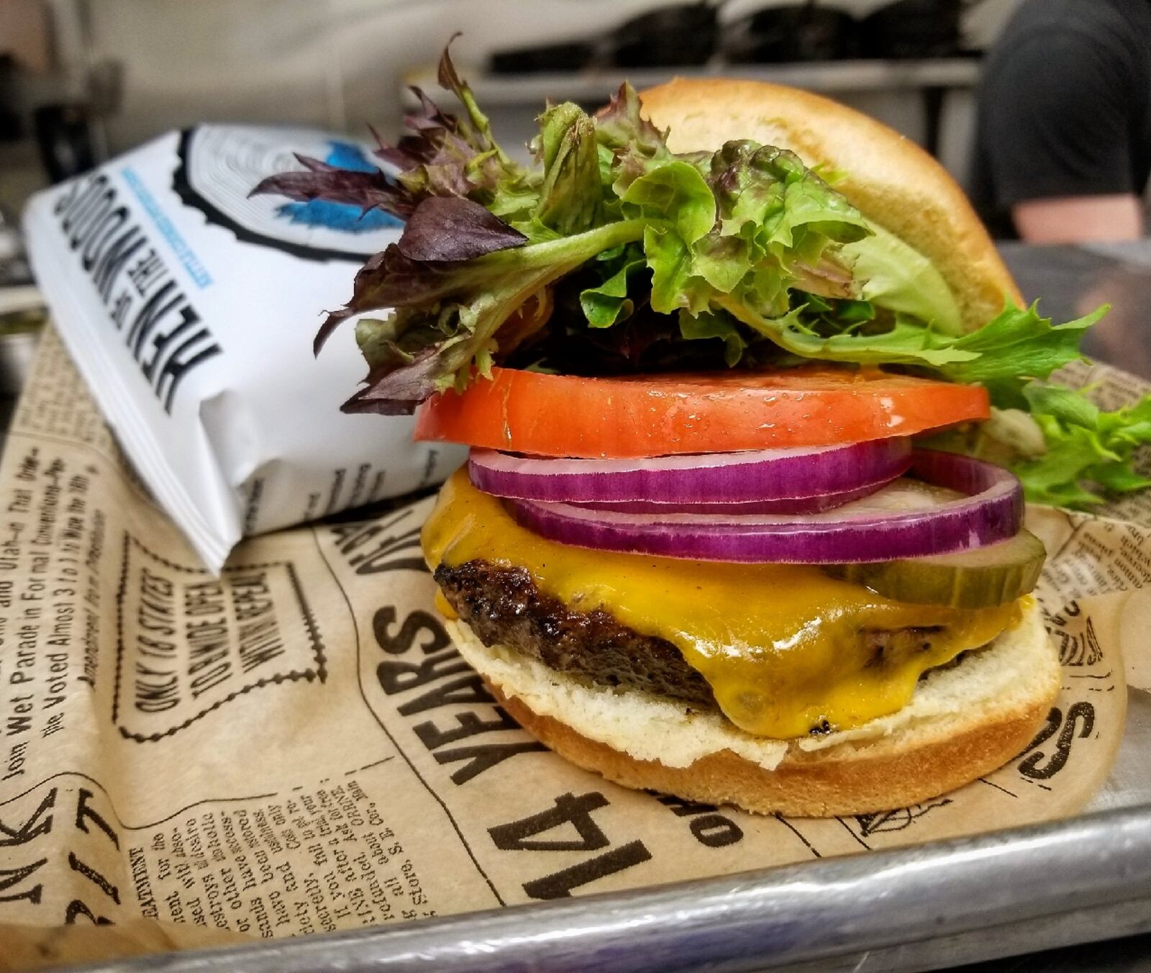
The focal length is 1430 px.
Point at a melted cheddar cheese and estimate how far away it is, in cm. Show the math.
Location: (731, 617)
Endpoints: (427, 530), (989, 640)
Size in the image = √((989 − 427)² + (640 − 530)²) = 573 px
Real size ≈ 9.7 cm
Depth = focal length × real size ÷ size in the image = 1430 × 9.7 ÷ 573 = 24.2 cm
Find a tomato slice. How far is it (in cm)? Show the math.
Location: (692, 412)
Endpoints: (416, 422), (987, 403)
Size in the image = √((987 − 416)² + (422 − 403)²) = 571 px
Real size ≈ 10.1 cm
Depth = focal length × real size ÷ size in the image = 1430 × 10.1 ÷ 571 = 25.3 cm
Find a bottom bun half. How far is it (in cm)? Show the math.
Location: (788, 769)
Endpoints: (531, 732), (1042, 723)
Size in the image = √((1042 − 531)² + (732 − 723)²) = 511 px
Real size ≈ 8.9 cm
Depth = focal length × real size ÷ size in the image = 1430 × 8.9 ÷ 511 = 24.9 cm
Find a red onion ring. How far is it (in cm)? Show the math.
Location: (813, 530)
Endpoints: (519, 523), (1020, 509)
Size in the image = √((1020 − 519)² + (523 − 509)²) = 501 px
Real size ≈ 8.6 cm
Depth = focal length × real size ÷ size in the image = 1430 × 8.6 ÷ 501 = 24.5 cm
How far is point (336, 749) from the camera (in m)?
0.274
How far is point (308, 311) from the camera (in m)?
0.350
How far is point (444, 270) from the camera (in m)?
0.252
